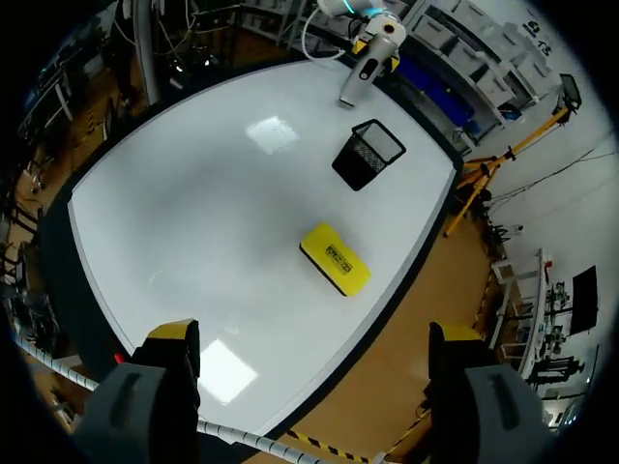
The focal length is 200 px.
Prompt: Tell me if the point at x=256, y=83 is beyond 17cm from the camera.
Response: Yes

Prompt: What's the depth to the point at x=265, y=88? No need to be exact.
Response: About 38cm from the camera.

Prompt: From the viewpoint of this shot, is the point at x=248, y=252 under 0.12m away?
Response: No

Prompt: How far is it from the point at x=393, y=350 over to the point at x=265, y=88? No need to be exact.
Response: About 145cm, straight-line.

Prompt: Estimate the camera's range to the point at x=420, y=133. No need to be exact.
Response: Roughly 51cm from the viewpoint.

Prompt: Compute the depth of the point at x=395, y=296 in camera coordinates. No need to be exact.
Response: Depth: 33cm.

